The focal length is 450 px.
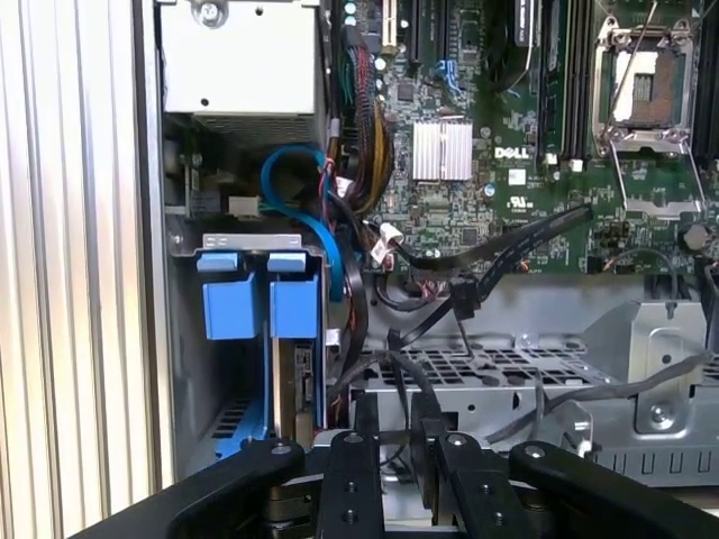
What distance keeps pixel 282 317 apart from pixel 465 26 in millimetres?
259

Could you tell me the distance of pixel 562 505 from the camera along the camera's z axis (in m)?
0.098

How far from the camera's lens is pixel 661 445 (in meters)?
0.281

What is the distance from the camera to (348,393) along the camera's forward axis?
10.65 inches

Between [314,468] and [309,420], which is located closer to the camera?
[314,468]

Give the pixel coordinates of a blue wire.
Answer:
[296,149]

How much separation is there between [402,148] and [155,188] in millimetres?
197

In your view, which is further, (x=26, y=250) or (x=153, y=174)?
(x=26, y=250)

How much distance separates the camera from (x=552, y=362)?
323mm

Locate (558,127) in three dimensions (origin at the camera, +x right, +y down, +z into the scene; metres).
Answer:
(0.140, -0.104, 0.312)

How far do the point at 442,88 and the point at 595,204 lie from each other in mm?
150

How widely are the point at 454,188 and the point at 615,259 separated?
131 millimetres

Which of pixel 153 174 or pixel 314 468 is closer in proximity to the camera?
pixel 314 468

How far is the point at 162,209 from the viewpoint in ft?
0.616

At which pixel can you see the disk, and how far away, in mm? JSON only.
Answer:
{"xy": [296, 313], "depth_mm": 204}

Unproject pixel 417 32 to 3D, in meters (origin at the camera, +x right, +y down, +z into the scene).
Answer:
(0.041, -0.175, 0.318)

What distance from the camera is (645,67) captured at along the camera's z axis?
13.05 inches

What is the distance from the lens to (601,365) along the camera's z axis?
0.302m

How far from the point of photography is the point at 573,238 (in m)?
0.348
